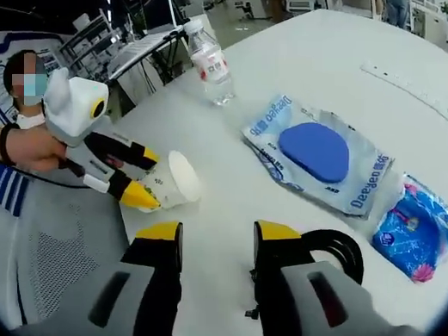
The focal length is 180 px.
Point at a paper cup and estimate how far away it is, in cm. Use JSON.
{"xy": [173, 181], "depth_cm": 20.3}
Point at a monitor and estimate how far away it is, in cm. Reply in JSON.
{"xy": [156, 10], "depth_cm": 49.5}
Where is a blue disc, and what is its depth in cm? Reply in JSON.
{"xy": [312, 146], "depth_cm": 21.6}
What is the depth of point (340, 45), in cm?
37.2
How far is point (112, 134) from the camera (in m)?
0.230
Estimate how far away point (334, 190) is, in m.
0.170
